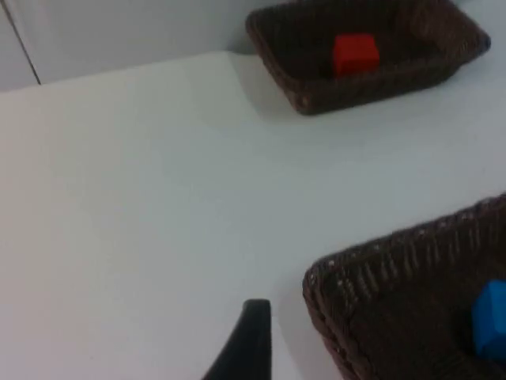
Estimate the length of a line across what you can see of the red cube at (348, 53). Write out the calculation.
Actual size ≈ 5.5 cm
Endpoints: (333, 55), (378, 51)
Apparent size = √((378 - 333)² + (55 - 51)²) = 45 px
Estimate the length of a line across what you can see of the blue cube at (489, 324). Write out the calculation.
Actual size ≈ 6.5 cm
Endpoints: (489, 282), (489, 358)
Apparent size = 358 - 282 = 76 px
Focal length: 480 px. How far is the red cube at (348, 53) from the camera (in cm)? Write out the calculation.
Distance from the camera = focal length × actual size / apparent size = 480 × 5.5 / 45 = 58.7 cm
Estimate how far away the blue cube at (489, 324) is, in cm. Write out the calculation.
Distance from the camera = focal length × actual size / apparent size = 480 × 6.5 / 76 = 41.1 cm
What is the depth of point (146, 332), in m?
0.458
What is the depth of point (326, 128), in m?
0.632
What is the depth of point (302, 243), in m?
0.517
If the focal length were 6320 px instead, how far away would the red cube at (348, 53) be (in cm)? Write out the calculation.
Distance from the camera = focal length × actual size / apparent size = 6320 × 5.5 / 45 = 772.4 cm
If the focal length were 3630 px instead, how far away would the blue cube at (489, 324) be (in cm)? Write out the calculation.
Distance from the camera = focal length × actual size / apparent size = 3630 × 6.5 / 76 = 310.5 cm
